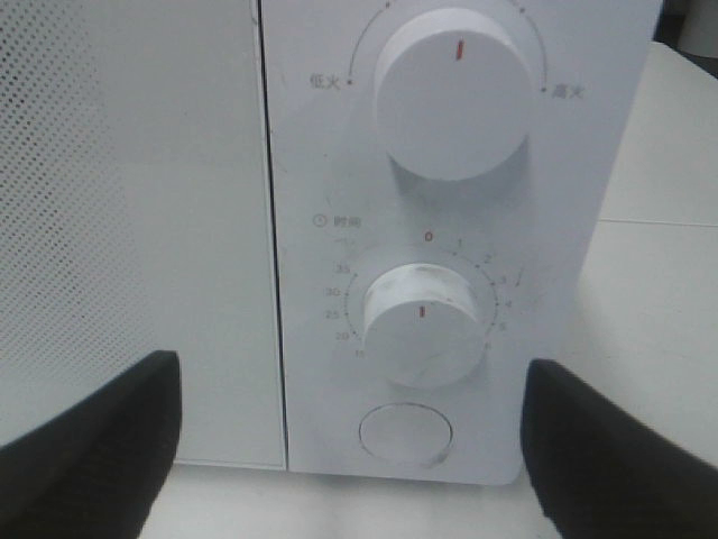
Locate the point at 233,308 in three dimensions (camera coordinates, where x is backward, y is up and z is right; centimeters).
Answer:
(-18.7, -2.0, -4.2)

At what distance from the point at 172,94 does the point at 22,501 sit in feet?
0.36

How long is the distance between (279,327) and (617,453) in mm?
124

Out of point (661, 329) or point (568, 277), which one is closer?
point (568, 277)

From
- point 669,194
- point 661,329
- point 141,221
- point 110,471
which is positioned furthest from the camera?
point 669,194

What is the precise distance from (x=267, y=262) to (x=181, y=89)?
5.7 cm

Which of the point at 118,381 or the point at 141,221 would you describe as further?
the point at 141,221

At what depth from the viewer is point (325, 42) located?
0.14 m

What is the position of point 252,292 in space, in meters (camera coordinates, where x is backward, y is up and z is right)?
(-0.183, -0.014, -0.035)

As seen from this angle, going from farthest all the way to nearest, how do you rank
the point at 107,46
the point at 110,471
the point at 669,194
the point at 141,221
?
1. the point at 669,194
2. the point at 141,221
3. the point at 107,46
4. the point at 110,471

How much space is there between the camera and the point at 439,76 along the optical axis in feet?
0.41

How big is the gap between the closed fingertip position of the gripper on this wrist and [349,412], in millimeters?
93

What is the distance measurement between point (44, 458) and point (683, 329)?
0.36 meters

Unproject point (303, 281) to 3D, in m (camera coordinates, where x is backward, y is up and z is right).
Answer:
(-0.178, -0.010, -0.018)

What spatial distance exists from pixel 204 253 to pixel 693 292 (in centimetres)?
33.3

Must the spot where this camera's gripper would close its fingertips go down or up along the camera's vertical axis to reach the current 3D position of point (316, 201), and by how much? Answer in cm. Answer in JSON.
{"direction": "up", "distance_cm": 4.5}

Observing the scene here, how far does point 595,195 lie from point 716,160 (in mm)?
487

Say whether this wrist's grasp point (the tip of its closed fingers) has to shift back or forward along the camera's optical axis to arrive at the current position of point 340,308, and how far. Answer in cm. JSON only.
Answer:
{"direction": "forward", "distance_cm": 6.3}

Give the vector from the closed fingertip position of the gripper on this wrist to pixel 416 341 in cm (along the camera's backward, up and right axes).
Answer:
(-4.6, 0.4, 1.7)

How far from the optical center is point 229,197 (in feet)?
0.54

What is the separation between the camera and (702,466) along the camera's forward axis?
0.08m

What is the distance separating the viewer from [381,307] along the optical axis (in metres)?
0.16

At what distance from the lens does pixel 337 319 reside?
186 millimetres

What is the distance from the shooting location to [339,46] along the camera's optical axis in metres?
0.14

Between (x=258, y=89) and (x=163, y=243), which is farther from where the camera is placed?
(x=163, y=243)

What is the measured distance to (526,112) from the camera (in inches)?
5.08

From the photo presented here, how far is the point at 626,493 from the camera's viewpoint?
0.08 meters
